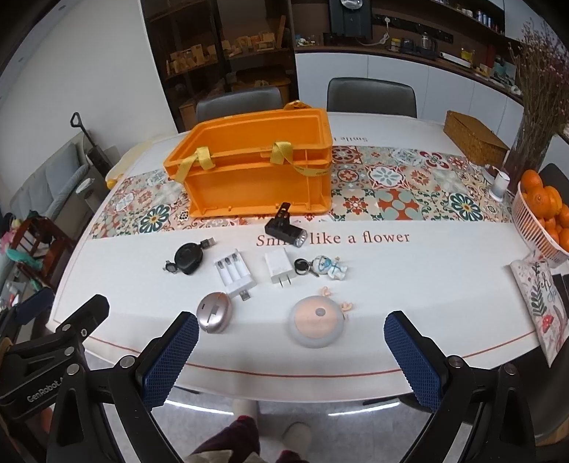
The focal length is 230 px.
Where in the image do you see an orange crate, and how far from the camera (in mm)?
(258,176), 378 mm

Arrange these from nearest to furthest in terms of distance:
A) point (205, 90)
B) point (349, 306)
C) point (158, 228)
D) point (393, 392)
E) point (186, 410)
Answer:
point (393, 392)
point (349, 306)
point (158, 228)
point (186, 410)
point (205, 90)

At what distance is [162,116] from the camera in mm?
1532

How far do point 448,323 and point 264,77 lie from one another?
5.732 feet

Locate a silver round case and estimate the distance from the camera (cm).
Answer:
(215, 312), 28.9 cm

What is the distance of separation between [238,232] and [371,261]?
242 mm

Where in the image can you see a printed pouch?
(541,305)

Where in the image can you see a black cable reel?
(188, 257)

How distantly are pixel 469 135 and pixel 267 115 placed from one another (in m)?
0.632

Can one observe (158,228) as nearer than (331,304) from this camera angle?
No

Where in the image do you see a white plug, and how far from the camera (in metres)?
[279, 268], 0.332 metres

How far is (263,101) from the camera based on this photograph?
80.0 centimetres

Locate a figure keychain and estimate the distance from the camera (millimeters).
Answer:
[325, 268], 326 millimeters

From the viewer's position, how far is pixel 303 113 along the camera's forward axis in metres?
0.441

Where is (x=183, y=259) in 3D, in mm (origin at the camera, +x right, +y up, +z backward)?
(-176, -46, -365)

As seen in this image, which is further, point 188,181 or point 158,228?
point 158,228

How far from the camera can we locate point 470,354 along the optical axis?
0.699ft

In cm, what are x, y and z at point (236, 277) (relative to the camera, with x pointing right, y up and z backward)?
(-7.7, -7.2, -35.1)

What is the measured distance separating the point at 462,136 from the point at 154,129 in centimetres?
211.6

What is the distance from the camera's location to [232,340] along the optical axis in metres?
0.288

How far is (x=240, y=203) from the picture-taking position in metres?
0.433

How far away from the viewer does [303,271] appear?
13.68 inches

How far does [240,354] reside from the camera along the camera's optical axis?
272mm
